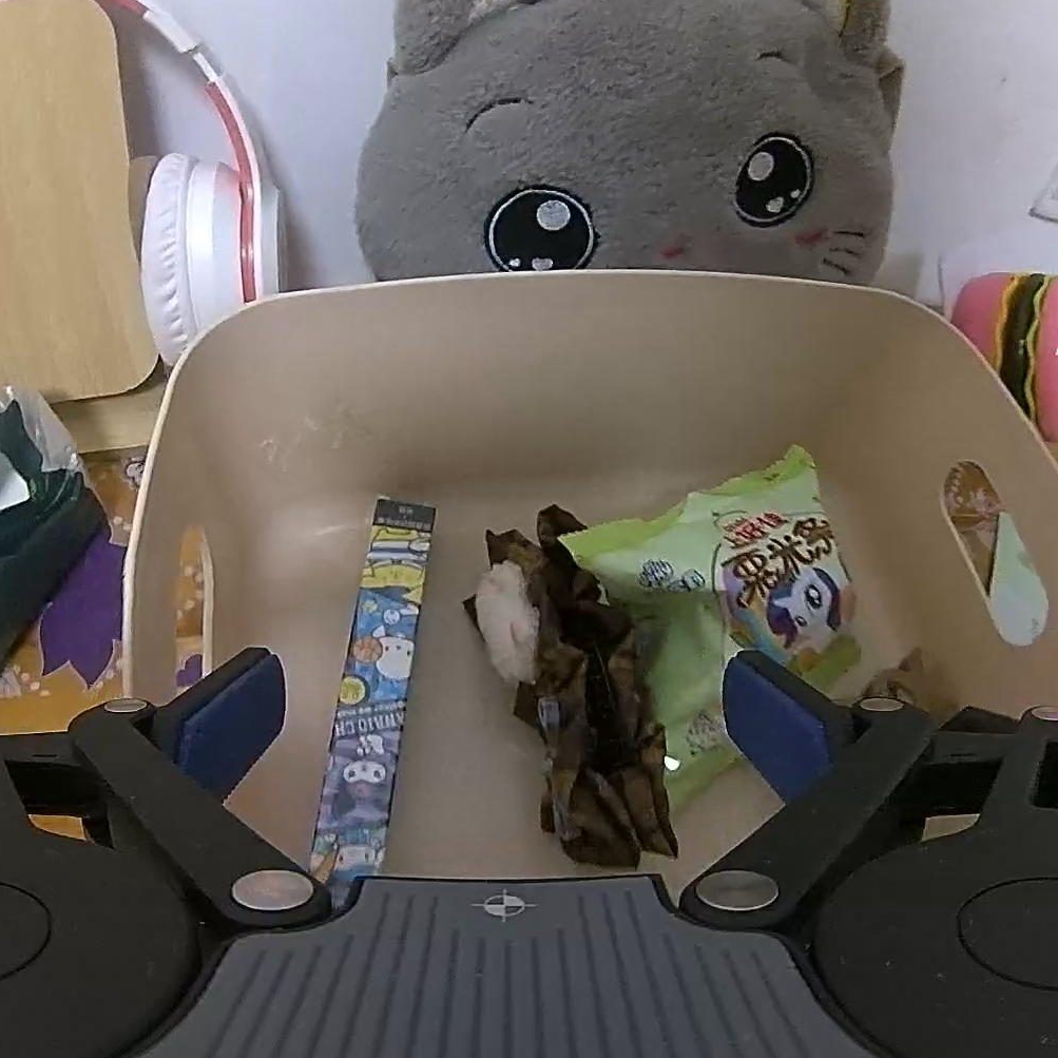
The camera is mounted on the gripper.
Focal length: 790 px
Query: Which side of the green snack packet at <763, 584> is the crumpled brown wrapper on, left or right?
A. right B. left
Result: B
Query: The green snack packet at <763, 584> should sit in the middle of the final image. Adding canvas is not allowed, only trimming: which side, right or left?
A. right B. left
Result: B
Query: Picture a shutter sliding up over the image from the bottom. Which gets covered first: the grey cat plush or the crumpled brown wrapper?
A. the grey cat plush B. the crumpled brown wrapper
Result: B
